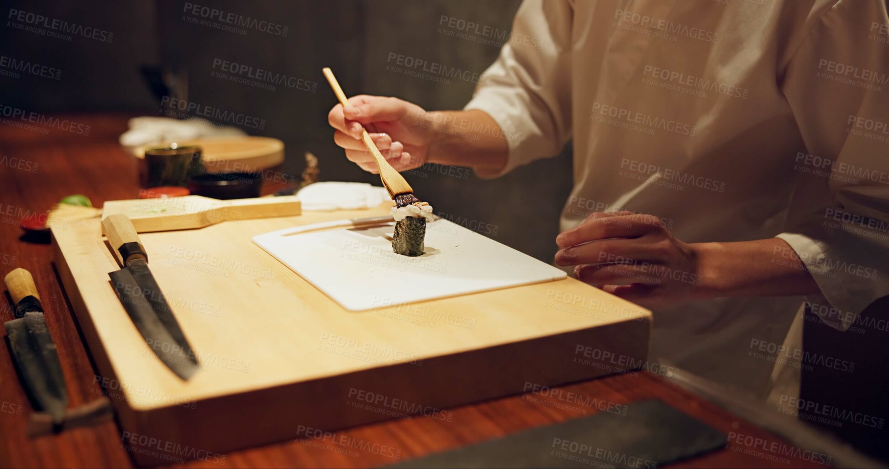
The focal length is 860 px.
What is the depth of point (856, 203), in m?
0.938
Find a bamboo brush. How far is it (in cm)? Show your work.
Pixel: (384, 166)
Opposite edges: (323, 69), (407, 204)
Apparent size = √((407 − 323)² + (204 − 69)²) = 159 px
True size ≈ 18.0 cm
Depth = focal length × true size / apparent size = 860 × 18.0 / 159 = 97.4 cm
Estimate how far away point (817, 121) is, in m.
0.973
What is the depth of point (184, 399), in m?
0.640
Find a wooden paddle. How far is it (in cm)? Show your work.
Pixel: (198, 210)
Opposite edges: (102, 215), (302, 207)
Apparent size = √((302 − 102)² + (215 − 207)²) = 200 px
True size ≈ 23.7 cm
Depth = focal length × true size / apparent size = 860 × 23.7 / 200 = 101.9 cm
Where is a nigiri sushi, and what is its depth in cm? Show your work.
Pixel: (410, 225)
Opposite edges: (407, 255), (412, 194)
Apparent size = √((412 − 407)² + (255 − 194)²) = 61 px
True size ≈ 6.5 cm
Depth = focal length × true size / apparent size = 860 × 6.5 / 61 = 91.6 cm
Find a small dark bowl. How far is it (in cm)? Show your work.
Pixel: (227, 185)
Opposite edges: (188, 186), (261, 184)
Apparent size = √((261 − 188)² + (186 − 184)²) = 73 px
True size ≈ 9.8 cm
Depth = focal length × true size / apparent size = 860 × 9.8 / 73 = 115.5 cm
